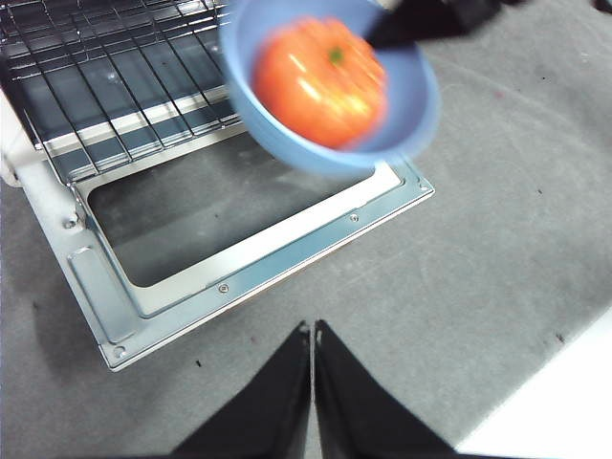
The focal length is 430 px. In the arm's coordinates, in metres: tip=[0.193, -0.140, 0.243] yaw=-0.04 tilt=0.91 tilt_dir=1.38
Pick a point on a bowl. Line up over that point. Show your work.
Bowl: pixel (402, 125)
Going straight down, the gripper lands at: (257, 428)
Gap right in the image ≈ 0.072 m
Gap up in the image ≈ 0.164 m
Image right, in the arm's axes = (cos(yaw), sin(yaw)) = (cos(-0.04), sin(-0.04)) = (0.999, -0.040)
Image up, in the arm's axes = (-sin(yaw), cos(yaw)) = (0.040, 0.999)
Move = gap right * image right + gap up * image up = 0.072 * (0.999, -0.040) + 0.164 * (0.040, 0.999) = (0.078, 0.161) m
Goal = tip + move = (0.193, -0.140) + (0.078, 0.161) = (0.271, 0.021) m
Length of the move = sqrt(0.078^2 + 0.161^2) = 0.179 m
Already lined up (within 0.02 m)? 0.179 >= 0.02, so no
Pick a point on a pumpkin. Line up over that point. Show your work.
Pumpkin: pixel (320, 80)
Going straight down, the gripper lands at: (257, 428)
Gap right in the image ≈ 0.014 m
Gap up in the image ≈ 0.168 m
Image right, in the arm's axes = (cos(yaw), sin(yaw)) = (cos(-0.04), sin(-0.04)) = (0.999, -0.040)
Image up, in the arm's axes = (-sin(yaw), cos(yaw)) = (0.040, 0.999)
Move = gap right * image right + gap up * image up = 0.014 * (0.999, -0.040) + 0.168 * (0.040, 0.999) = (0.021, 0.167) m
Goal = tip + move = (0.193, -0.140) + (0.021, 0.167) = (0.214, 0.027) m
Length of the move = sqrt(0.021^2 + 0.167^2) = 0.168 m
Already lined up (within 0.02 m)? 0.168 >= 0.02, so no
